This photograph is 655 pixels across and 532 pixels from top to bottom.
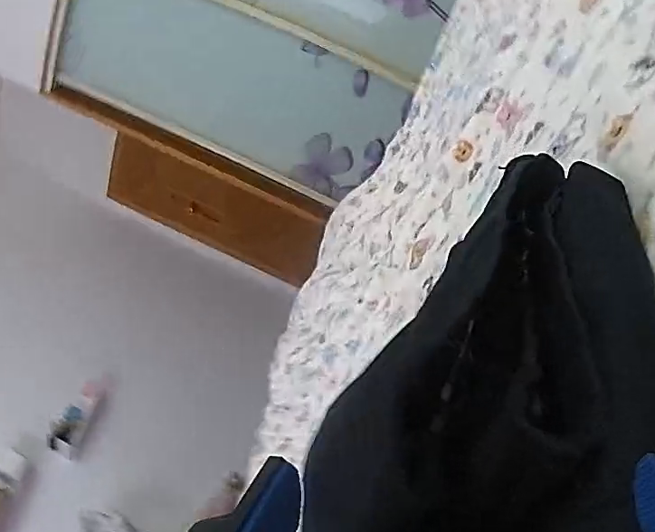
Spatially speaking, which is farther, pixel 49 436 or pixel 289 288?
pixel 289 288

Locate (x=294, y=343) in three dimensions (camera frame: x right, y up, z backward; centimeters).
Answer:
(-7.0, -15.7, -115.1)

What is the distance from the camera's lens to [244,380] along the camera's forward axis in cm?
317.4

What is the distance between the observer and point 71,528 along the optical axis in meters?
2.21

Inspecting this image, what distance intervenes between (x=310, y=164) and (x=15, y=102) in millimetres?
2366

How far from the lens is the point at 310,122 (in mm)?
2447

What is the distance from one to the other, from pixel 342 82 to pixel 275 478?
2333 mm

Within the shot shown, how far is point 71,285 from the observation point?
3142 millimetres

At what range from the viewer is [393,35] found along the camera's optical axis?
2.11 meters

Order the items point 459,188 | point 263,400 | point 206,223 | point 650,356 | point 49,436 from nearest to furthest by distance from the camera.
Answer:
1. point 650,356
2. point 459,188
3. point 49,436
4. point 263,400
5. point 206,223

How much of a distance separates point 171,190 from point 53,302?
1035 mm

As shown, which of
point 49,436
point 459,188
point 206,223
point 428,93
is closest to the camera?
point 459,188

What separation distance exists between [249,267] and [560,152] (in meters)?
3.54

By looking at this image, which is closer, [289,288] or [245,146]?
[245,146]

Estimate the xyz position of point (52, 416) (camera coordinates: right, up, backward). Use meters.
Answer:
(-1.451, -0.706, -2.558)

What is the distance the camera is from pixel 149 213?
3711mm

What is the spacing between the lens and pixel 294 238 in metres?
3.48

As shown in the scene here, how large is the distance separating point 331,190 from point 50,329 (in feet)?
5.76

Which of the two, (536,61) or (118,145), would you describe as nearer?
(536,61)

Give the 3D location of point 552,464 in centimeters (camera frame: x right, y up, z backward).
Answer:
(6.5, -5.9, -14.9)

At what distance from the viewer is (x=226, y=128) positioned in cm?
257.9

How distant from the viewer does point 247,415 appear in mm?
3016

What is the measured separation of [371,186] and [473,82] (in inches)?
16.72
